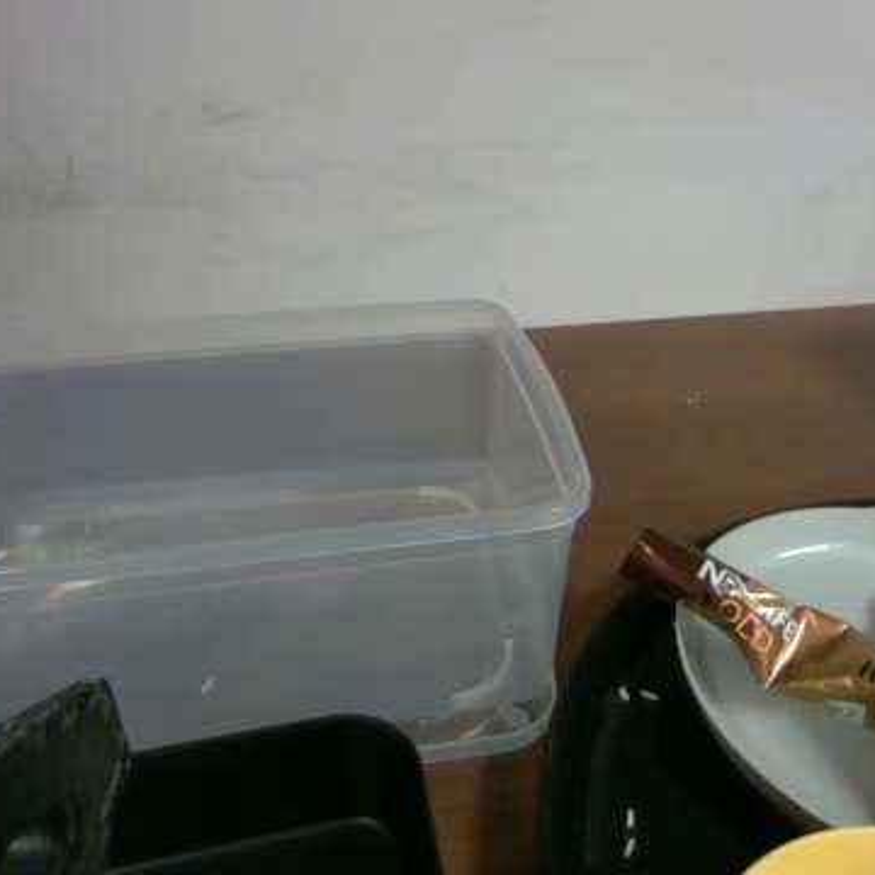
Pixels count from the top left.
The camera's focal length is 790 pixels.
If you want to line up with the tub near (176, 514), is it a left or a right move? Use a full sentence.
Relative to my fingers, the tub near (176, 514) is on my left.
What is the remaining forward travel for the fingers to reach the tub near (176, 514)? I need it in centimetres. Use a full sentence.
In the gripper's forward direction, the gap from the tips to the tub near (176, 514) measures 27.9 centimetres.
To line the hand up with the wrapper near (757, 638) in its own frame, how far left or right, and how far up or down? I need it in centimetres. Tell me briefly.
You'd move 9.0 centimetres to the right and 12.1 centimetres down.
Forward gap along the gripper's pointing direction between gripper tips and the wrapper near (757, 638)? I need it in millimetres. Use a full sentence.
Only counting the approach direction, the wrapper near (757, 638) is forward of the fingertip plane by 158 millimetres.
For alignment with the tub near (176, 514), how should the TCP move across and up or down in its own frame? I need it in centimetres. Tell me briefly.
Shift 17.6 centimetres to the left and 14.2 centimetres down.
